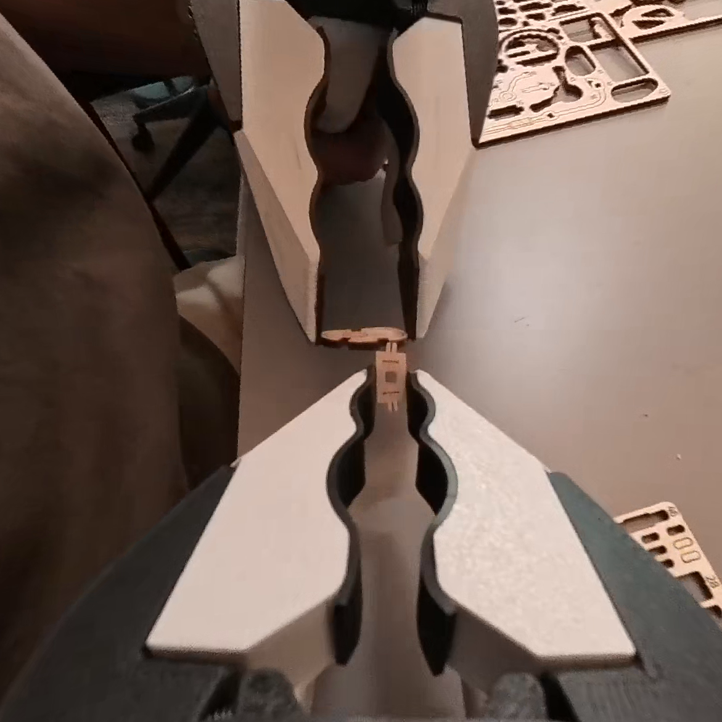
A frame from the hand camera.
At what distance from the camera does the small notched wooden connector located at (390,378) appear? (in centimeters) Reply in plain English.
The camera is separated from the small notched wooden connector located at (390,378) by 15.2 centimeters.
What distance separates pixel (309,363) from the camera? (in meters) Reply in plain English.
The camera is separated from pixel (309,363) by 0.218 meters.
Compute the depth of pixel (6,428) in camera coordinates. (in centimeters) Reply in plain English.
The range from the camera to pixel (6,428) is 16.3 centimeters.
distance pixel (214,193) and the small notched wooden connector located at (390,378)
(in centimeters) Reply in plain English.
The distance from pixel (214,193) to the small notched wooden connector located at (390,378) is 147.7 centimeters.
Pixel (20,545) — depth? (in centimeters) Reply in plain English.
Seen from the camera, pixel (20,545) lies at a depth of 15.7 centimeters.
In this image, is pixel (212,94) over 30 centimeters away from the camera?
No
